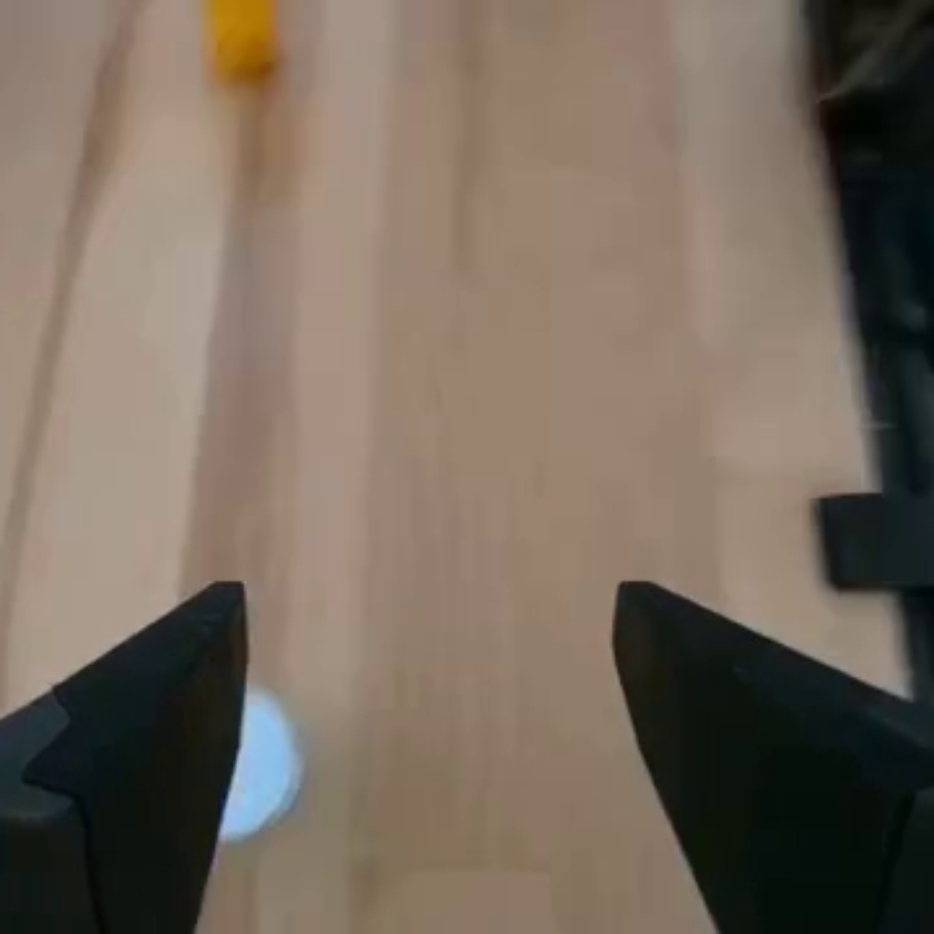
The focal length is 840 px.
Reaching the white cap @ [271, 756] means the fingers travel 2.8 centimetres left, 7.0 centimetres down and 6.2 centimetres forward.
